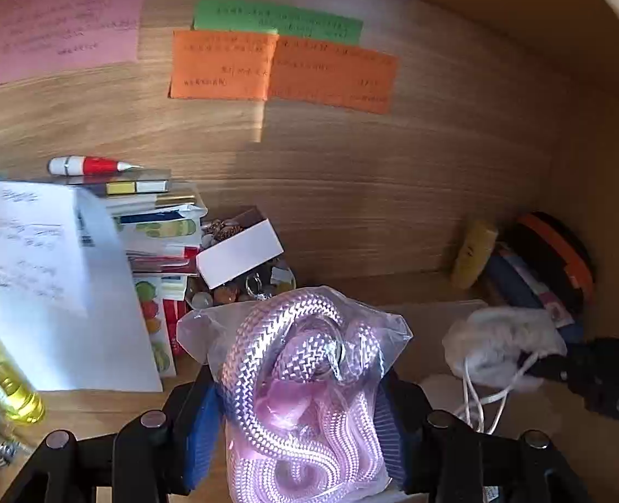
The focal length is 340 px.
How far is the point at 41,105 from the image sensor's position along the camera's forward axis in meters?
0.221

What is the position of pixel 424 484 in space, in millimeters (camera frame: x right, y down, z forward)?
(27, 53, 61)

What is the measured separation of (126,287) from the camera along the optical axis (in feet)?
0.620

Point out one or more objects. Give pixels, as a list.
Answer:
- pouch (501,337)
- white paper stand (39,288)

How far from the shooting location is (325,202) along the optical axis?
1.132 ft

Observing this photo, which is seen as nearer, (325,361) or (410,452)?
(410,452)

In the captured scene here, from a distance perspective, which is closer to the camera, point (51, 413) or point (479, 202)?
point (51, 413)

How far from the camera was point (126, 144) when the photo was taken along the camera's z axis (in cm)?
26.7

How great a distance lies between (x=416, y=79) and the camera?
0.307 meters

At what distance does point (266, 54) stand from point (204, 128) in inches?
3.36

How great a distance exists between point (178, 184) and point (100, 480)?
0.863 feet

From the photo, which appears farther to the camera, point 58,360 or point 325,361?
point 58,360

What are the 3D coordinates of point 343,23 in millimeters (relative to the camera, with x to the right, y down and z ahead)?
(33, -207, 254)

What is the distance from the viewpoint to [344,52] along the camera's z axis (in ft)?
0.885

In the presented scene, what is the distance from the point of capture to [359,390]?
0.105m

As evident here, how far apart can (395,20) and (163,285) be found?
1.045 feet

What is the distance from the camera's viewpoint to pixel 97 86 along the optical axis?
0.765 ft

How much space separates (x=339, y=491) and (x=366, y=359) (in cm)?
5.4
